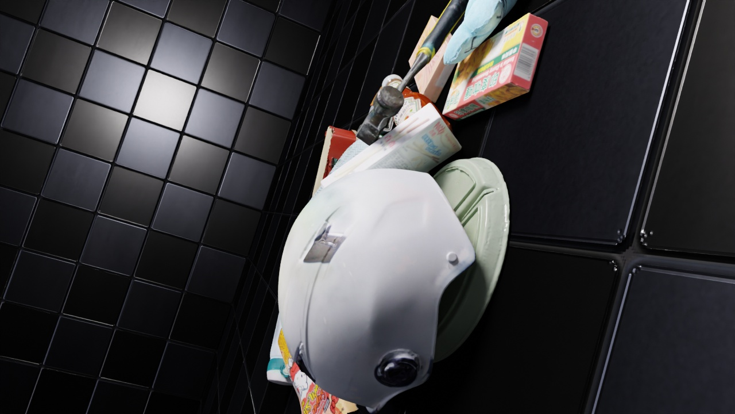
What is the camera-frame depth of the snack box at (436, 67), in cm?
81.2
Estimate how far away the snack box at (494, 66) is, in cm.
59.3
